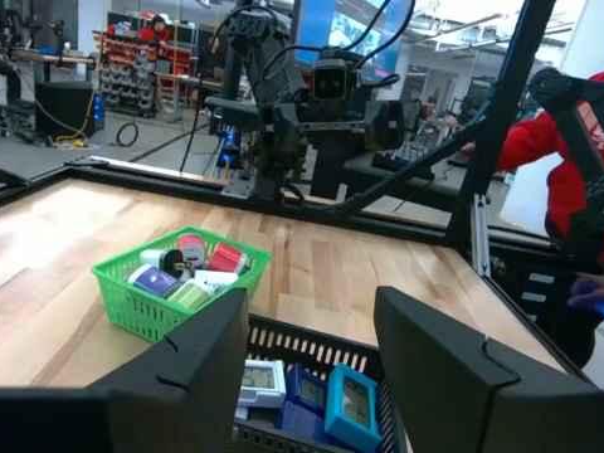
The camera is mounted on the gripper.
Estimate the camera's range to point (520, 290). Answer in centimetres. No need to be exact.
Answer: It's 80 cm away.
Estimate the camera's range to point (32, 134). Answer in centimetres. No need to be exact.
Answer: It's 397 cm away.
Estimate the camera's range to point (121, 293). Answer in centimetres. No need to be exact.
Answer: It's 34 cm away.
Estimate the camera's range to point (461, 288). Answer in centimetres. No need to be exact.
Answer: It's 61 cm away.
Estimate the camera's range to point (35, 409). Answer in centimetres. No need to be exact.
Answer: It's 3 cm away.
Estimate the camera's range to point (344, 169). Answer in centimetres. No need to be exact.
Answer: It's 103 cm away.
